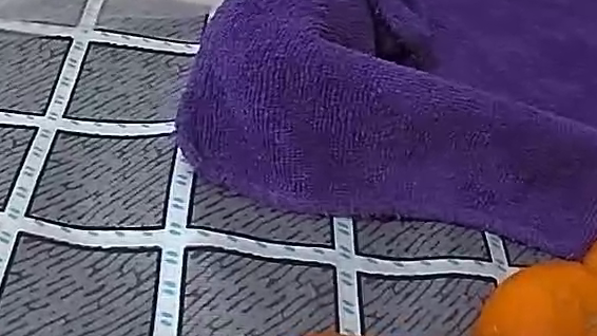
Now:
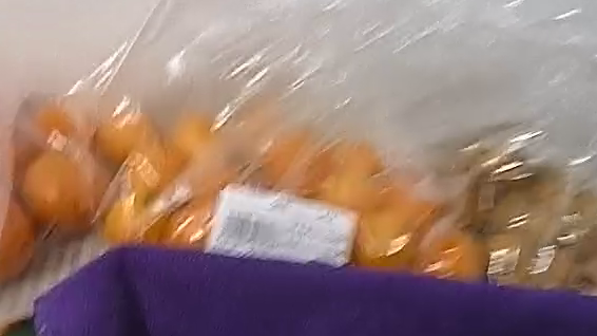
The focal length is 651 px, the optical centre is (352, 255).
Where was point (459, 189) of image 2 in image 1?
out of view
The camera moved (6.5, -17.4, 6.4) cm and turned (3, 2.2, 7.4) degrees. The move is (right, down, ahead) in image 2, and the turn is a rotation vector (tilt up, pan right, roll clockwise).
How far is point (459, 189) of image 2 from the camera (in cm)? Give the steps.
Match in image 1: out of view, so can't triangulate
Estimated depth ≈ 29.5 cm
